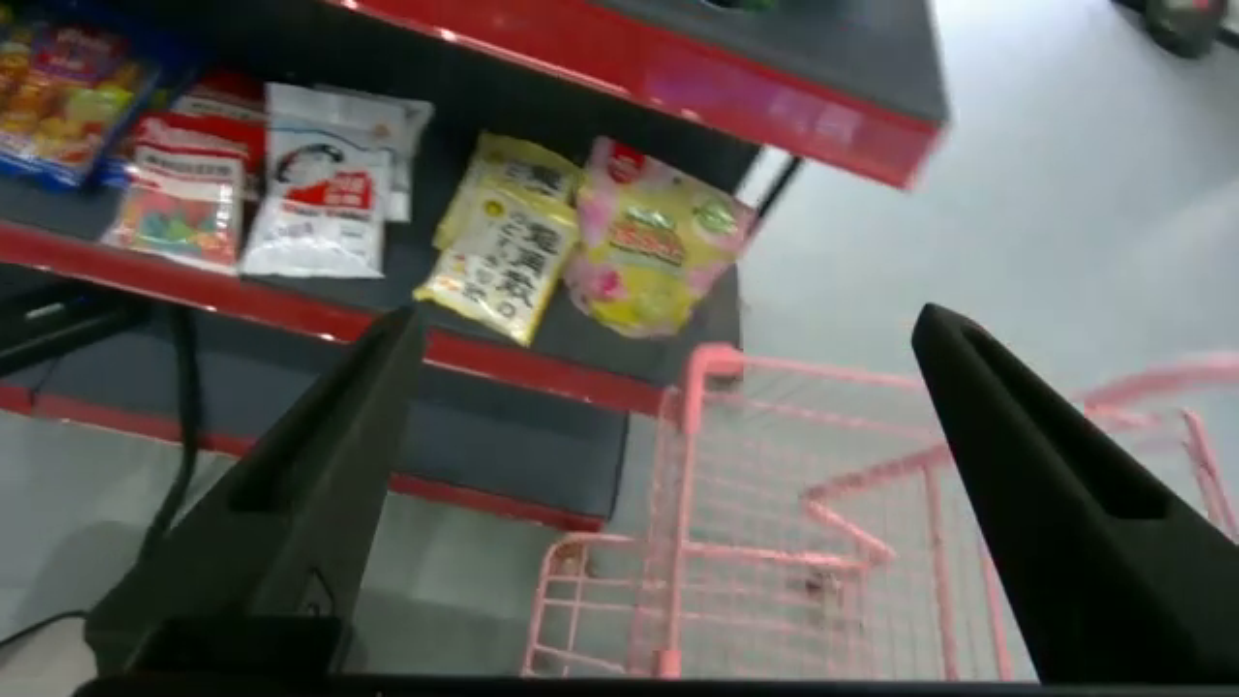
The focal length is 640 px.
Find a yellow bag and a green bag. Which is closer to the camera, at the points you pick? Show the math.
Yellow bag: pixel (508, 252), depth ≈ 72.1 cm
Green bag: pixel (649, 242), depth ≈ 64.3 cm
Comparison: 64.3 < 72.1
Closer to the camera: green bag
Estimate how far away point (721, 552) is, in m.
1.079
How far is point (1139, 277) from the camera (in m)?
1.888
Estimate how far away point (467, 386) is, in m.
1.077
